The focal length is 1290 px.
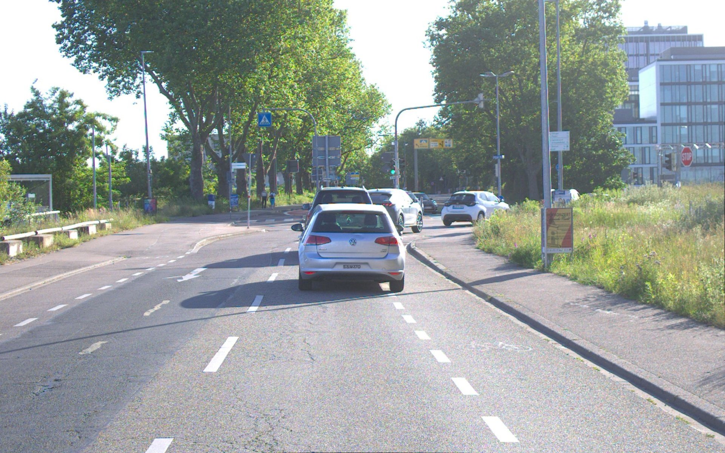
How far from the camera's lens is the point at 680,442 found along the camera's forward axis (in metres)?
8.59

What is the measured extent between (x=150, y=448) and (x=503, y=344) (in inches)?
274

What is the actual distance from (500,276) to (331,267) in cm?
620

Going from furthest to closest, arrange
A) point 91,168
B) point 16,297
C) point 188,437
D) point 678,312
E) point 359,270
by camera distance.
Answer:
point 91,168 → point 16,297 → point 359,270 → point 678,312 → point 188,437

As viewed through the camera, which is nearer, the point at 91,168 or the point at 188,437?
the point at 188,437

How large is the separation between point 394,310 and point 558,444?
10.1 m

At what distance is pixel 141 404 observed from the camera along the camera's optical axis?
9993 mm

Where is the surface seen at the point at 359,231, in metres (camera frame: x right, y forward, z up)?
(-0.01, 20.58, -0.15)

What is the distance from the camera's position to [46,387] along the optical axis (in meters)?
11.0

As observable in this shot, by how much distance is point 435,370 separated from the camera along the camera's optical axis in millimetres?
11949

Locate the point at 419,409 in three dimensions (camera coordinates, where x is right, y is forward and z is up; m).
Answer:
(0.45, 9.75, -1.40)

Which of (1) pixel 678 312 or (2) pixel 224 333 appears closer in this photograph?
(2) pixel 224 333

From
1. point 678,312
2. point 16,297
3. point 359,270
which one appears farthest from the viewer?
point 16,297

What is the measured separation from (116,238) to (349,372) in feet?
116

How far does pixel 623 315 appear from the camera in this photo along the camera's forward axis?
16868mm

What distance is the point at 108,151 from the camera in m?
63.6

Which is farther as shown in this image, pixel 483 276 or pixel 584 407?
pixel 483 276

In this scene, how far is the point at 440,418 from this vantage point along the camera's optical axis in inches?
369

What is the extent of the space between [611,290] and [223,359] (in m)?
9.72

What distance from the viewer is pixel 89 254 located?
37780 millimetres

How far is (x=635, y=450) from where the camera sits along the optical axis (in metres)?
8.26

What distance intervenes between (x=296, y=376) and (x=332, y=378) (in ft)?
1.02

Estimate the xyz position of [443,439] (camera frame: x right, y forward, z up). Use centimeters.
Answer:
(55, 854, -142)
